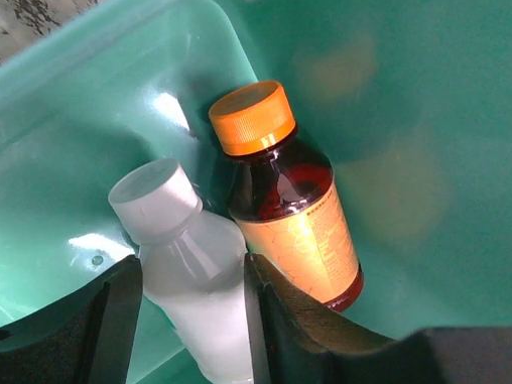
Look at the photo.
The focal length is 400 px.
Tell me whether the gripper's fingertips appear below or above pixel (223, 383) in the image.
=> above
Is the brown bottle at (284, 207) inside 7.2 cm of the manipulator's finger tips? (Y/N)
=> Y
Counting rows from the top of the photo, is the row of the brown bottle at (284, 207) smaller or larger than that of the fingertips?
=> smaller
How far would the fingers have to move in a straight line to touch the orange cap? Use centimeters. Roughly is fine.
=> 6 cm
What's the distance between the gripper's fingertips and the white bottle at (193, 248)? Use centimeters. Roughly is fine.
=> 1 cm
